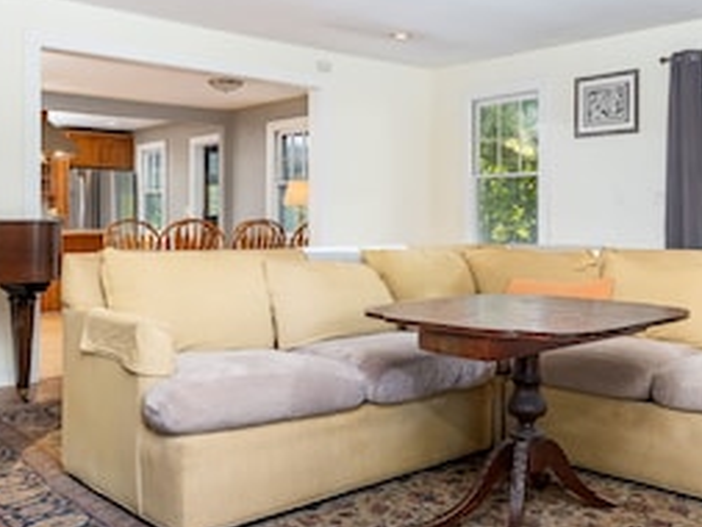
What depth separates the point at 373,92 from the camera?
6.42 metres

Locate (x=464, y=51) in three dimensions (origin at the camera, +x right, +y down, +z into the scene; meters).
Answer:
(0.91, -1.66, 6.00)

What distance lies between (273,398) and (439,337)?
23.5 inches

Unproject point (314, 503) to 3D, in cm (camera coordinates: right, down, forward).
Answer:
(-11, 82, 276)

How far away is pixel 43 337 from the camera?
679 centimetres

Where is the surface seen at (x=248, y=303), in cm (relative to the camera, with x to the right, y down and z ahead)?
(-38, 16, 320)

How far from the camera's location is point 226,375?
2.55 m

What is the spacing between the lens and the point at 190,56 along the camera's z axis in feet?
17.9

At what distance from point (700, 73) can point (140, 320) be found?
12.7 ft

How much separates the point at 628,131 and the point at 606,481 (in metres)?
3.11

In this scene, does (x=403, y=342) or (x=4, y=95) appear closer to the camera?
(x=403, y=342)

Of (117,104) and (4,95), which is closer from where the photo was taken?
(4,95)

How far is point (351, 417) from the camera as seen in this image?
280 cm

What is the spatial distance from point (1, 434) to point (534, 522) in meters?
2.51

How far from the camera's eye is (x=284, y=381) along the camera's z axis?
2613 millimetres

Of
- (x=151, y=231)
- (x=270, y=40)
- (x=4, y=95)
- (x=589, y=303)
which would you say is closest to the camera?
(x=589, y=303)

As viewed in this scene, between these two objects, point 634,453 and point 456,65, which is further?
point 456,65

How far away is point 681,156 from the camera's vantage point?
479 cm

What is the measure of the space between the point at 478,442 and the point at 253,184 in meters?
6.16

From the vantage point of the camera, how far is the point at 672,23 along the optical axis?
4.94m

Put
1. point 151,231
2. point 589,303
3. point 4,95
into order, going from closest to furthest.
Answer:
point 589,303, point 4,95, point 151,231

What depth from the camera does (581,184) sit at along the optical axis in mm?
5617

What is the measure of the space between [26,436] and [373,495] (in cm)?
177
